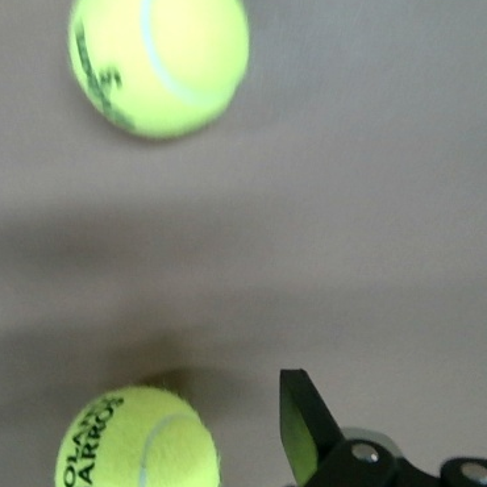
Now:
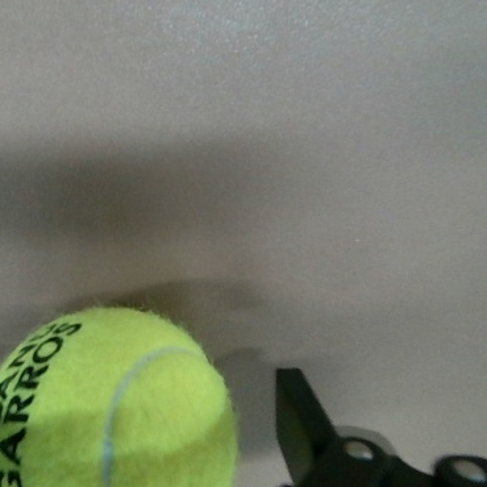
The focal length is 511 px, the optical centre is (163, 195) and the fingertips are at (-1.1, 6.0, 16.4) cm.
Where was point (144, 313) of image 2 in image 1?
[161, 391]
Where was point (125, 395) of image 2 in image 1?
[152, 443]
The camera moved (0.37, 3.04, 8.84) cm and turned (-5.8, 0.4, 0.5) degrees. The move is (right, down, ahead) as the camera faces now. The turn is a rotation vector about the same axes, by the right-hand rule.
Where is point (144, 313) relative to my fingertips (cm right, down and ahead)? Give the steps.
Same point in image 1: (161, 391)
Lens distortion: small
Corrected for the turn = (161, 391) rotated by (5.8, -0.4, -0.5) degrees = (159, 334)
Disparity in y = 334 - 313 = 21 px
Pixels from centre = 334 - 195 = 139 px
Depth = (focal length * move down - pixels from centre * move ahead) / disparity = (511 * 3.04 - 139 * 8.84) / 21 = (1553.44 - 1228.76) / 21 = 324.68 / 21 = 15.5 cm
Right of the camera = (x - centre x) * depth / focal length = (144 - 163) * 15.5 / 511 = -0.6 cm
Down from the camera = (y - centre y) * depth / focal length = (313 - 195) * 15.5 / 511 = 3.6 cm
From the fingertips = (right, down, depth) - fingertips = (-0.6, 3.6, 15.5) - (-1.1, 6.0, 16.4) = (0.5, -2.4, -0.9) cm
Between the fingers? no
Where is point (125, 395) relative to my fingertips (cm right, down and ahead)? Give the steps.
Same point in image 1: (152, 443)
Lens distortion: small
Corrected for the turn = (152, 443) rotated by (5.8, -0.4, -0.5) degrees = (151, 382)
Disparity in x = 151 - 125 = 26 px
Pixels from centre = 151 - 163 = -12 px
Depth = (focal length * move right - pixels from centre * move ahead) / disparity = (511 * 0.37 - (-12) * 8.84) / 26 = (189.07 - (-106.08)) / 26 = 295.15 / 26 = 11.4 cm
Right of the camera = (x - centre x) * depth / focal length = (125 - 163) * 11.4 / 511 = -0.8 cm
Down from the camera = (y - centre y) * depth / focal length = (395 - 195) * 11.4 / 511 = 4.5 cm
From the fingertips = (right, down, depth) - fingertips = (-0.8, 4.5, 11.4) - (-1.1, 6.0, 16.4) = (0.3, -1.5, -5.0) cm
Between the fingers? no
